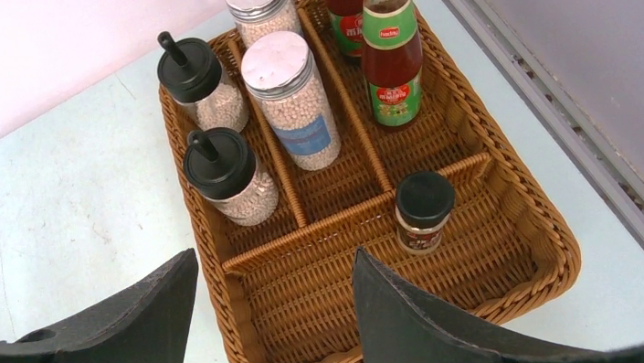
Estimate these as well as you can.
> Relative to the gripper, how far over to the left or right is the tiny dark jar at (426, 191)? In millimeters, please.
110 millimeters right
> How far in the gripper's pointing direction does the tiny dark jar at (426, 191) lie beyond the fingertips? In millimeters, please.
About 113 millimeters
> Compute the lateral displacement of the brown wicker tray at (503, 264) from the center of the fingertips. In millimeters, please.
204 millimeters right
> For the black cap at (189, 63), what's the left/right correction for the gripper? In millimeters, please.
85 millimeters left
